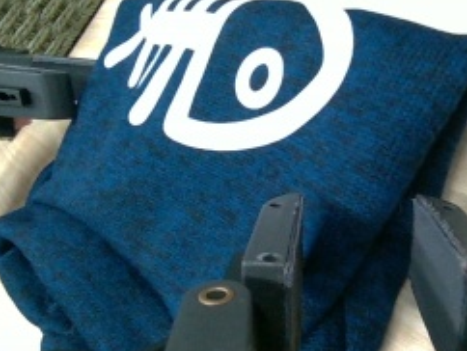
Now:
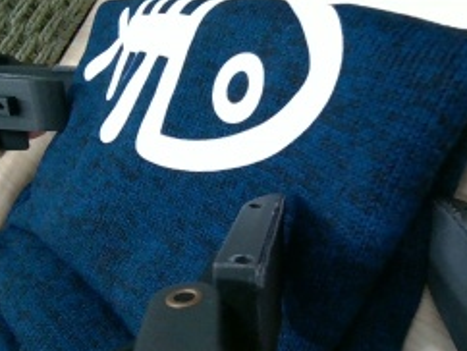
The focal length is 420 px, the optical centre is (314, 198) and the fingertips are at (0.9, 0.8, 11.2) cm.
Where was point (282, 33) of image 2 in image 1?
[300, 32]
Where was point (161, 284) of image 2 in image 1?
[185, 249]
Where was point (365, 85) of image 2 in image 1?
[371, 76]
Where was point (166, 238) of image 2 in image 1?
[190, 209]
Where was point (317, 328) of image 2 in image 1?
[325, 281]
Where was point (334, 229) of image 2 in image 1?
[340, 195]
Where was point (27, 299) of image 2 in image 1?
[61, 262]
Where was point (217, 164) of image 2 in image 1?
[238, 144]
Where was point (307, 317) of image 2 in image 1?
[317, 272]
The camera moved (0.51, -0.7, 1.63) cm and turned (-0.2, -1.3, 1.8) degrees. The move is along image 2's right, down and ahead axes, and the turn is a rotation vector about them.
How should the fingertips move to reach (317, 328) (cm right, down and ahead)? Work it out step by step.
In image 1: (325, 281)
Lens distortion: small
Without the rotation = (325, 281) rotated by (0.2, 1.3, -1.8) degrees = (337, 279)
Disparity in y = 279 − 328 = -49 px
Pixels from centre = 279 − 198 = 81 px
Depth = (focal length × move down − pixels from centre × move ahead) / disparity = (420 × (-0.7) − 81 × 1.63) / (-49) = (-294 − 132.03) / (-49) = -426.03 / (-49) = 8.7 cm
Right of the camera = (x − centre x) × depth / focal length = (317 − 314) × 8.7 / 420 = 0.1 cm
Down from the camera = (y − centre y) × depth / focal length = (328 − 198) × 8.7 / 420 = 2.7 cm
From the fingertips = (right, down, depth) − fingertips = (0.1, 2.7, 8.7) − (0.9, 0.8, 11.2) = (-0.8, 1.9, -2.5) cm
Between the fingers? maybe
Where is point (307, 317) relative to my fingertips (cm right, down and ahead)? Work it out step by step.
In image 1: (317, 272)
Lens distortion: small
Without the rotation = (317, 272) rotated by (0.2, 1.3, -1.8) degrees = (329, 270)
Disparity in y = 270 − 317 = -47 px
Pixels from centre = 270 − 198 = 72 px
Depth = (focal length × move down − pixels from centre × move ahead) / disparity = (420 × (-0.7) − 72 × 1.63) / (-47) = (-294 − 117.36) / (-47) = -411.36 / (-47) = 8.8 cm
Right of the camera = (x − centre x) × depth / focal length = (307 − 314) × 8.8 / 420 = -0.1 cm
Down from the camera = (y − centre y) × depth / focal length = (317 − 198) × 8.8 / 420 = 2.5 cm
From the fingertips = (right, down, depth) − fingertips = (-0.1, 2.5, 8.8) − (0.9, 0.8, 11.2) = (-1.0, 1.7, -2.4) cm
Between the fingers? maybe
